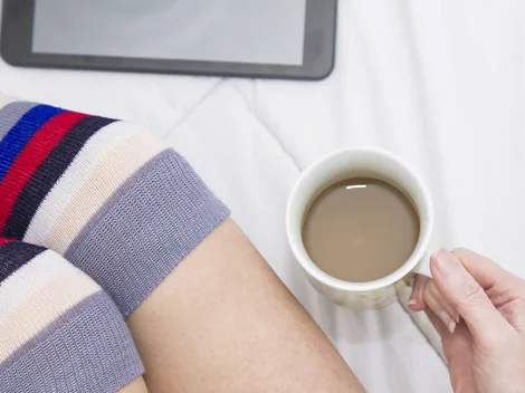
Comparing how far point (34,24) and the white ceramic mug are from the camera, the nearer is the white ceramic mug.
The scene depth at point (296,13) is 686 millimetres.
The mug rim has a depth from the camera of 553 millimetres.
